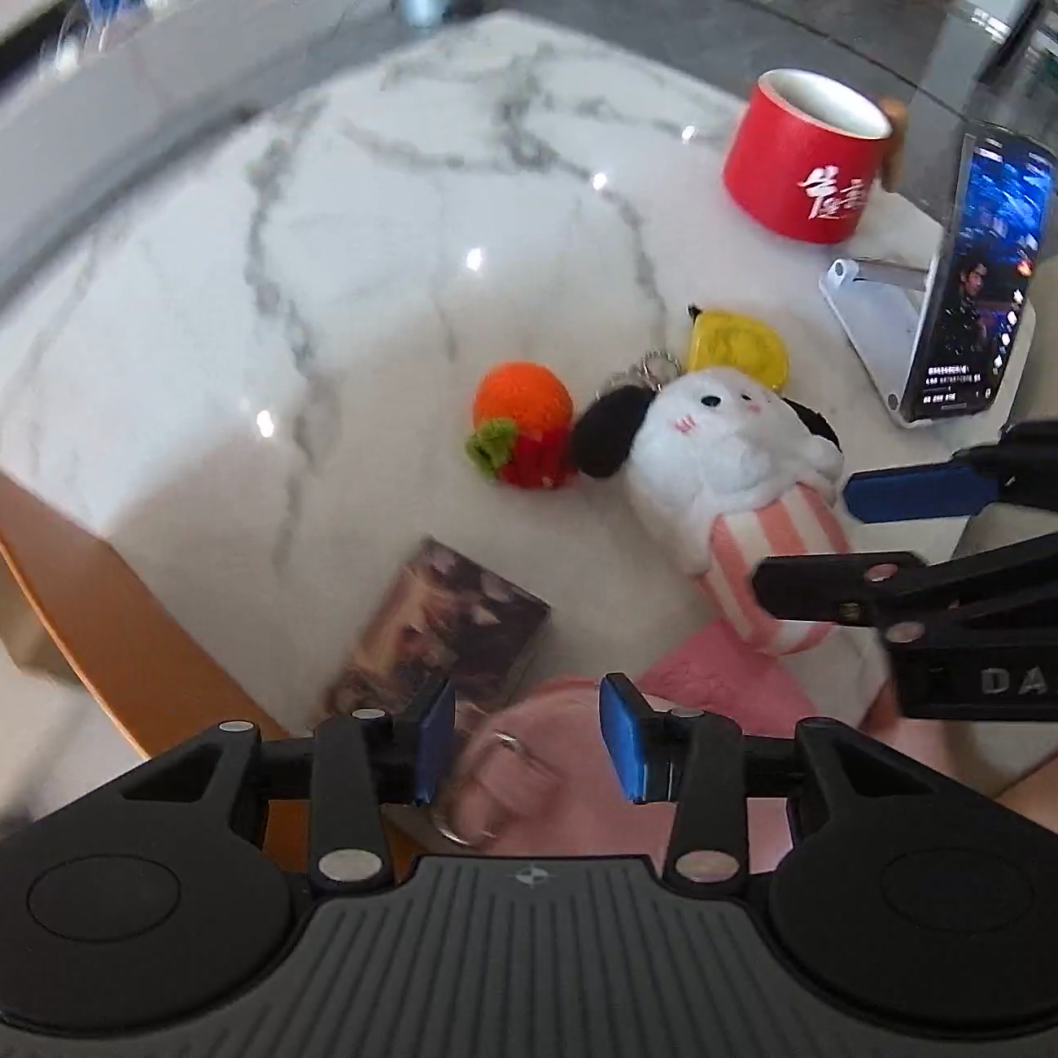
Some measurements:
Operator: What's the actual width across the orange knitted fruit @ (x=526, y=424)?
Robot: around 3.8 centimeters
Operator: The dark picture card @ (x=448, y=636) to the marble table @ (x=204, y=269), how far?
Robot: around 27.1 centimeters
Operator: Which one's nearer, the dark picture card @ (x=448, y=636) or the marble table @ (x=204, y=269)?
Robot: the dark picture card
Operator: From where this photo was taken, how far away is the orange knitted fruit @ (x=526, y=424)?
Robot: around 22.6 centimeters
